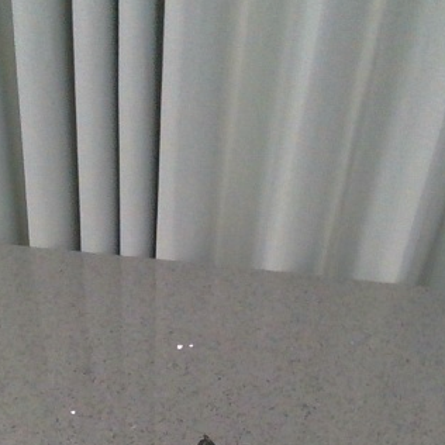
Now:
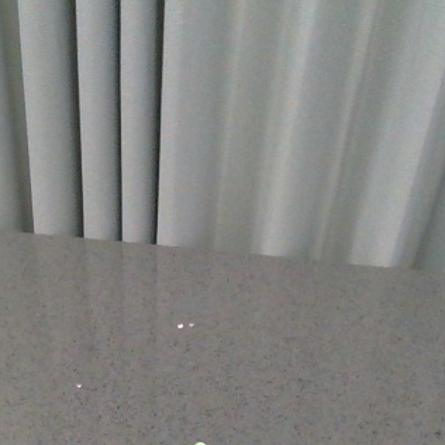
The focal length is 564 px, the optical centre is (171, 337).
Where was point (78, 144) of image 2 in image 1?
[74, 155]
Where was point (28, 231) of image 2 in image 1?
[24, 244]
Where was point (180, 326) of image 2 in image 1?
[180, 346]
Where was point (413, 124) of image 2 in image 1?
[421, 137]
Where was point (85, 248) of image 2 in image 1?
[81, 262]
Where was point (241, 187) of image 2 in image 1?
[243, 200]
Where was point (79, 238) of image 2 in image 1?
[76, 252]
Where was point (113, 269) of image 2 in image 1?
[110, 285]
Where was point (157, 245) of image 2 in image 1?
[156, 260]
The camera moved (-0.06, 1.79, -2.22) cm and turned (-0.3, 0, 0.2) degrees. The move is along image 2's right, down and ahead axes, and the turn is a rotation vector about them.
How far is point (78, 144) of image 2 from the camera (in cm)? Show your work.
Same point in image 1: (74, 155)
Lens distortion: small
Without the rotation = (74, 155) rotated by (0.3, 0, -0.2) degrees = (73, 152)
Disparity in y = 152 − 144 = 8 px, too small to triangulate
Depth by eye ≈ 70.1 cm
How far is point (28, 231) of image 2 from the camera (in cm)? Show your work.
Same point in image 1: (24, 244)
Lens distortion: small
Without the rotation = (24, 244) rotated by (0.3, 0, -0.2) degrees = (24, 241)
Disparity in y = 241 − 231 = 10 px
Pixels from centre = 241 − 337 = -96 px
Depth = (focal length × move down − pixels from centre × move ahead) ÷ disparity = (564 × 1.79 − (-96) × (-2.22)) ÷ 10 = (1009.56 − 213.12) ÷ 10 = 796.44 ÷ 10 = 79.6 cm
